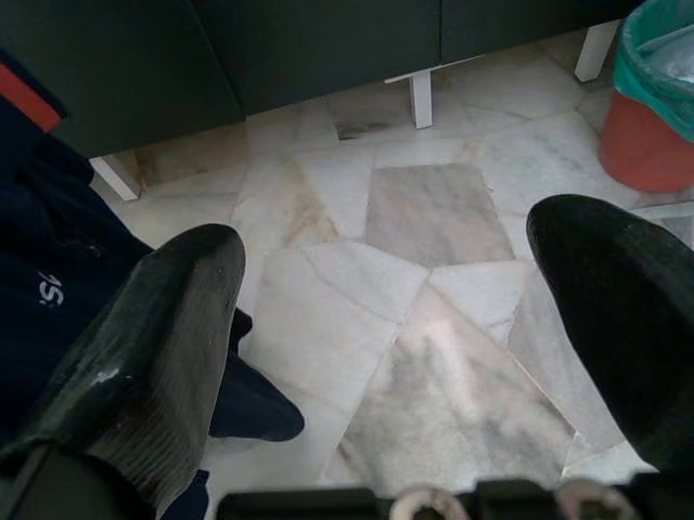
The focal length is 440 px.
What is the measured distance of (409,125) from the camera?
1.010m

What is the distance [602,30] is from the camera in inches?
34.80

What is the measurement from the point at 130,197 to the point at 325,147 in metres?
0.481

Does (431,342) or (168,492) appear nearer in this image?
(168,492)

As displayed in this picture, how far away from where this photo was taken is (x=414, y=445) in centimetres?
67.1

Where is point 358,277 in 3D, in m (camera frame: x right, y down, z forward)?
(0.015, 0.043, 0.836)

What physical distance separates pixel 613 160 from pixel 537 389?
0.466m

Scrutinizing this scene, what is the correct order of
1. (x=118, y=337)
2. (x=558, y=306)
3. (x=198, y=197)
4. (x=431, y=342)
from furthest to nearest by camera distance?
(x=198, y=197), (x=431, y=342), (x=558, y=306), (x=118, y=337)

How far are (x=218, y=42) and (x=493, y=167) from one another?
1.877 ft

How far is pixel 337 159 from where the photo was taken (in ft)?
3.272

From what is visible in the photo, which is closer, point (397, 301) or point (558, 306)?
point (558, 306)

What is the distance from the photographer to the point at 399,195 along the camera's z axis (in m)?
0.915

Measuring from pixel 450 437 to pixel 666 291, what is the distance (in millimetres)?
677

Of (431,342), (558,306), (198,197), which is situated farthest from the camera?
(198,197)

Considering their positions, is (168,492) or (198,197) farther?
(198,197)

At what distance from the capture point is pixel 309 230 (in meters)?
0.912

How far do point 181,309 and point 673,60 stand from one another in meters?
0.903

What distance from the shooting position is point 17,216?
23.5cm

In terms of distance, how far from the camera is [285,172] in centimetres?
100.4

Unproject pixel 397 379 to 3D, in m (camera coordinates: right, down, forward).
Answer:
(0.078, 0.207, 0.727)

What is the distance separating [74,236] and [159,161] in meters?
0.901

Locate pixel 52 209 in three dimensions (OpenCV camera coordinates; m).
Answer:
(-0.180, -0.028, 0.262)

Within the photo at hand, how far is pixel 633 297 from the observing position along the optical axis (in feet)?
0.216
